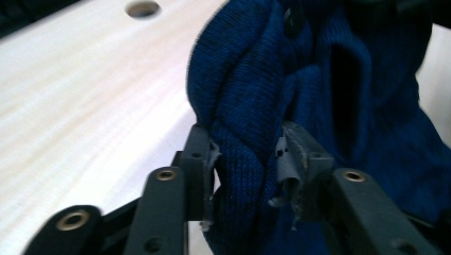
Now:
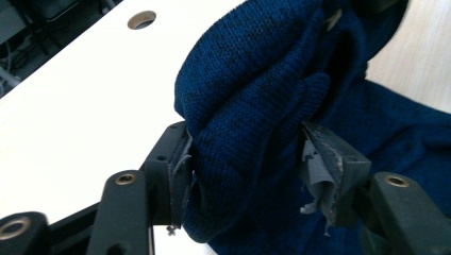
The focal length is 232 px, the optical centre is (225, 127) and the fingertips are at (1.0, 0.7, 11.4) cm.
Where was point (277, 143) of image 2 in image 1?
[327, 200]
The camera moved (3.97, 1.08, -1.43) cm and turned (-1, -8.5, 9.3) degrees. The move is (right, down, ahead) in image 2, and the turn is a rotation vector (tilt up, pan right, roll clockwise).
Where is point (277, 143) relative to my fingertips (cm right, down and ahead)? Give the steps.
Same point in image 1: (327, 200)
Lens distortion: small
Corrected for the turn = (327, 200) rotated by (1, 8.5, -9.3) degrees = (382, 180)
Shift in x = 382 − 277 = 105 px
Pixels from centre = 382 − 225 = 157 px
Depth = (focal length × move right − pixels from centre × move ahead) / shift = (232 × 3.97 − 157 × (-1.43)) / 105 = (921.04 − (-224.51)) / 105 = 1145.55 / 105 = 10.9 cm
Right of the camera = (x − centre x) × depth / focal length = (277 − 225) × 10.9 / 232 = 2.4 cm
Down from the camera = (y − centre y) × depth / focal length = (143 − 127) × 10.9 / 232 = 0.8 cm
From the fingertips = (right, down, depth) − fingertips = (2.4, 0.8, 10.9) − (1.0, 0.7, 11.4) = (1.4, 0.1, -0.5) cm
Is that point where the fingertips would close? yes
